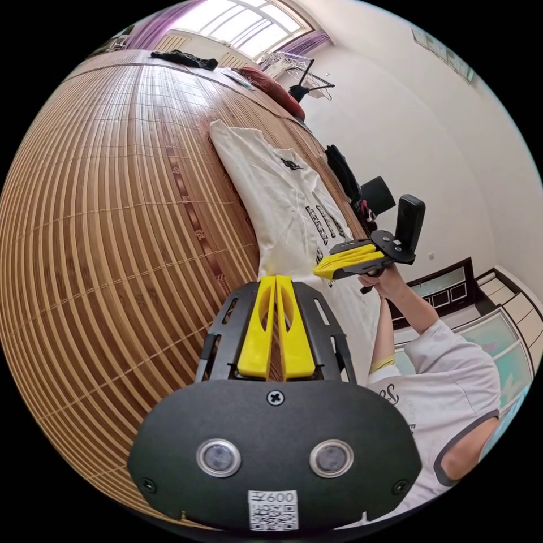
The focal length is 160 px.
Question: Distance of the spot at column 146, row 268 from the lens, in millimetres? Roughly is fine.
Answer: 135

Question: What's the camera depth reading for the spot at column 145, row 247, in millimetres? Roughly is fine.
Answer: 138

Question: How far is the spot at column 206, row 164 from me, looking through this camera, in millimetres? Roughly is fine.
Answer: 230

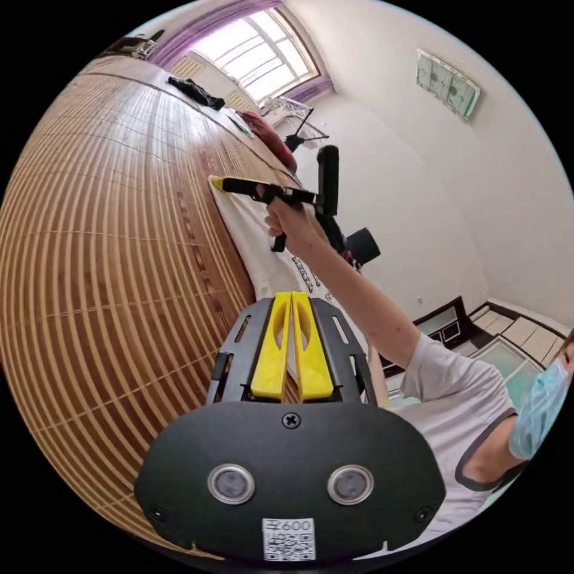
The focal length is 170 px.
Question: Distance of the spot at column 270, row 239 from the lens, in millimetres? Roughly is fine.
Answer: 407

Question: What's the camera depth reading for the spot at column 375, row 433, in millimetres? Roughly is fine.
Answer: 40

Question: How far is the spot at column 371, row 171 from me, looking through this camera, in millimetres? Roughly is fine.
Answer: 2595

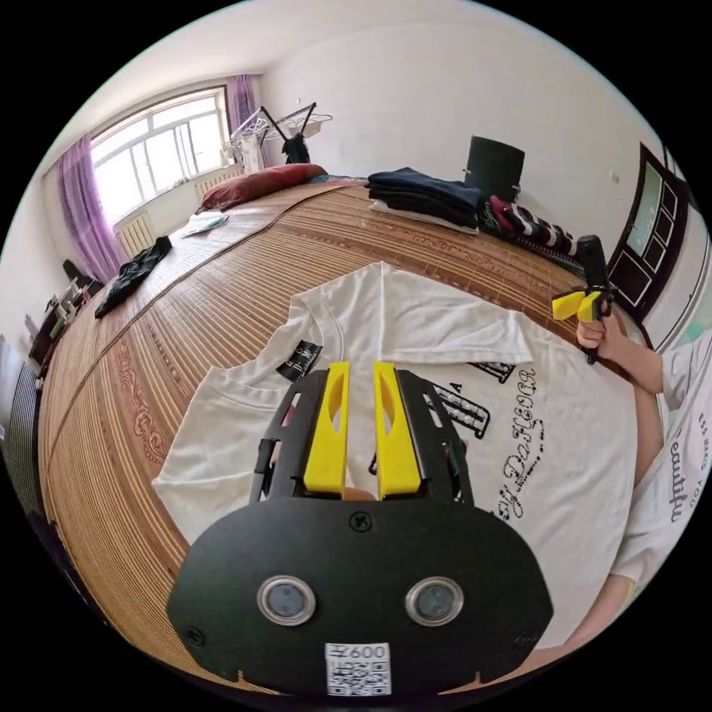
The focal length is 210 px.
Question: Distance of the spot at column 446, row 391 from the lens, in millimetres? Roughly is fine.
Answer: 263

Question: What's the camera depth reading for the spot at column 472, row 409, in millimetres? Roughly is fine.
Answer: 246

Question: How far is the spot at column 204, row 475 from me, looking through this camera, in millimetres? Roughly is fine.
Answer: 194

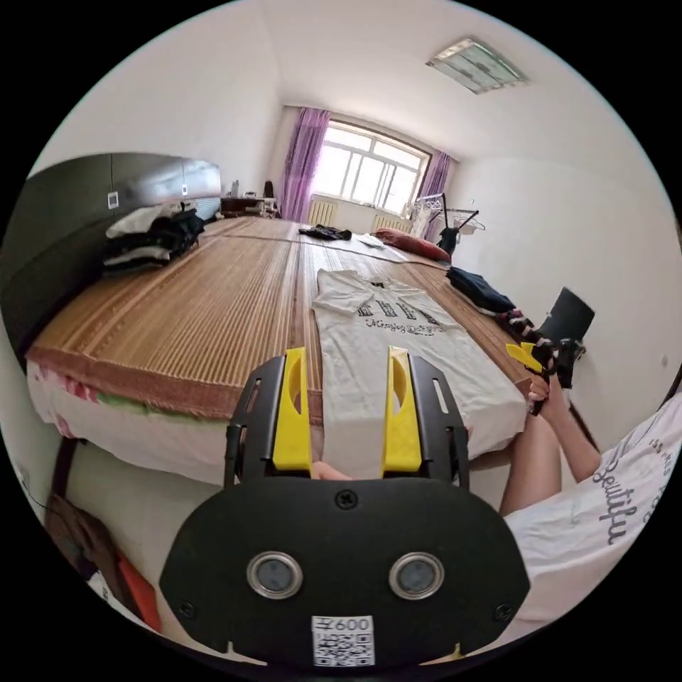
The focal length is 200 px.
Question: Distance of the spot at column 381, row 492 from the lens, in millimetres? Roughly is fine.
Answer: 48

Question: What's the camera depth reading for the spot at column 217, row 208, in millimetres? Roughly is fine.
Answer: 1761

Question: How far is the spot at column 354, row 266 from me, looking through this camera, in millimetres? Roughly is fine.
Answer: 1092

